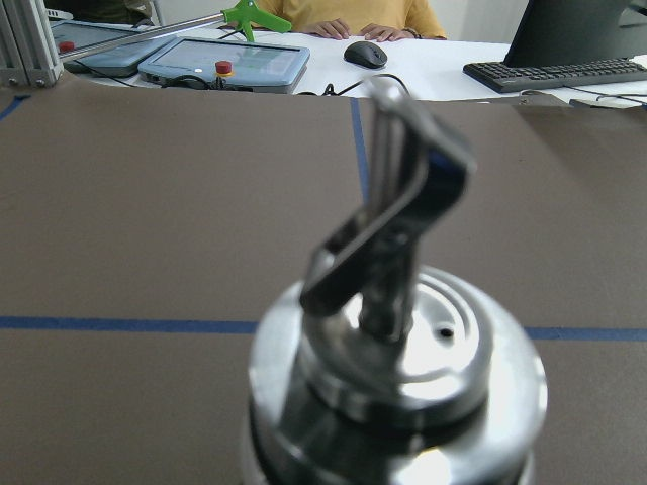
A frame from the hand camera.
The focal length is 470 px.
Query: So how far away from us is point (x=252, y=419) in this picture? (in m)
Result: Approximately 0.150 meters
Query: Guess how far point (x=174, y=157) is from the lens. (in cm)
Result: Approximately 47.0 centimeters
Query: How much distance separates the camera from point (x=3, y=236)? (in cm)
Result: Approximately 35.8 centimeters
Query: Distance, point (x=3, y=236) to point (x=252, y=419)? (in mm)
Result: Approximately 310 millimeters
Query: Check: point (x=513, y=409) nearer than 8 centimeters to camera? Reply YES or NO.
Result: NO
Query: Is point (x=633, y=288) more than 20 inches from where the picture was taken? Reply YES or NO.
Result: NO
